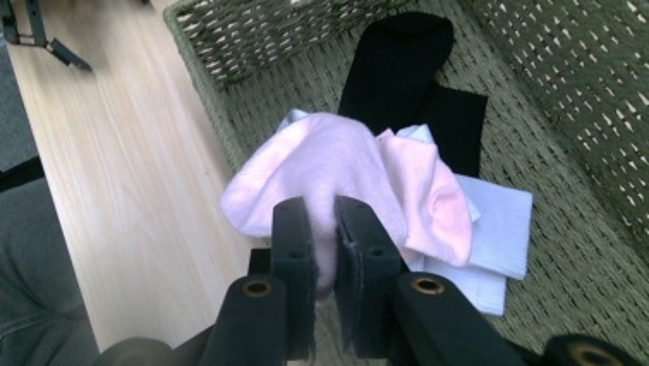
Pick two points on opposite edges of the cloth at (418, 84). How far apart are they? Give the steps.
True size ~ 12.0 cm
Opposite edges: (352, 63), (485, 107)
Size in the image = sqrt((485 - 352)**2 + (107 - 63)**2) = 140 px
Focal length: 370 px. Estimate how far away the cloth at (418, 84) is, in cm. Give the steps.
Depth = focal length * true size / size in the image = 370 * 12.0 / 140 = 31.7 cm
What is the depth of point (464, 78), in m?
0.33
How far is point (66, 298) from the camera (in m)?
0.46
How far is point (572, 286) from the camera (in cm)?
28.5
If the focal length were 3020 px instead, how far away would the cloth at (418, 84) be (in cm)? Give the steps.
Depth = focal length * true size / size in the image = 3020 * 12.0 / 140 = 258.9 cm
